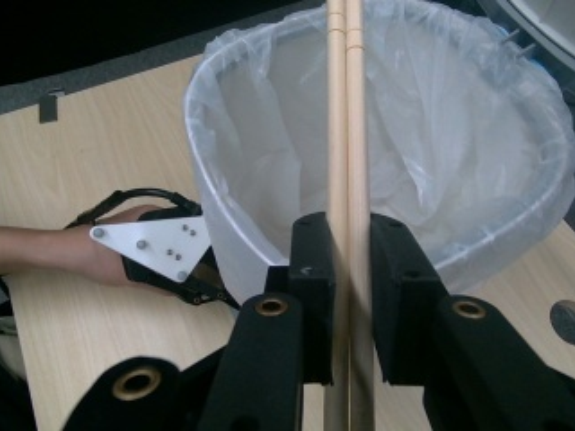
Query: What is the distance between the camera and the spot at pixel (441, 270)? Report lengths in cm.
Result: approx. 18.0 cm
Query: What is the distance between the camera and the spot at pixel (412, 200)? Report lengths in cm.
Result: approx. 35.0 cm
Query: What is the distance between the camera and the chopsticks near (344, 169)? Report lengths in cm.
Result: approx. 11.6 cm
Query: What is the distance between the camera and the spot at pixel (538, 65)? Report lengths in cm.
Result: approx. 23.0 cm
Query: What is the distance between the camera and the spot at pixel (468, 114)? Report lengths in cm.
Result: approx. 26.2 cm
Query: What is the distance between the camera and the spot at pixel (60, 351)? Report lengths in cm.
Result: approx. 38.8 cm
